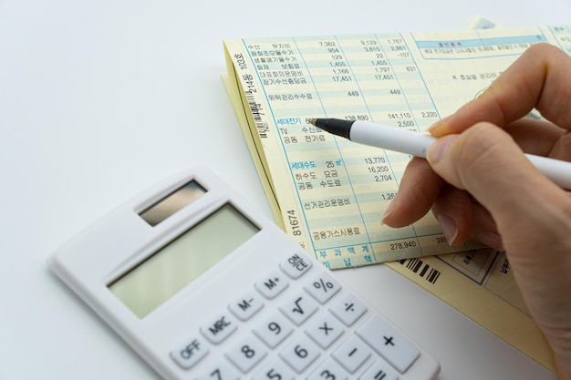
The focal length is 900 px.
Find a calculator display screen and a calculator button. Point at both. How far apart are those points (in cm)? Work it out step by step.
Calculator display screen: at (183, 260), depth ≈ 32.6 cm
Calculator button: at (389, 344), depth ≈ 31.5 cm
Gap in the image plane ≈ 7.8 cm
Depth gap = 32.6 − 31.5 = 1.1 cm
Total distance = √(gap in the image plane² + depth gap²) = √(7.8² + 1.1²) = 7.9 cm
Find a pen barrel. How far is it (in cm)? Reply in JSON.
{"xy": [391, 138], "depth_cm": 35.6}
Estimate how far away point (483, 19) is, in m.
0.47
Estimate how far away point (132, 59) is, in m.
0.41
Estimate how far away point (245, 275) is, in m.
0.32
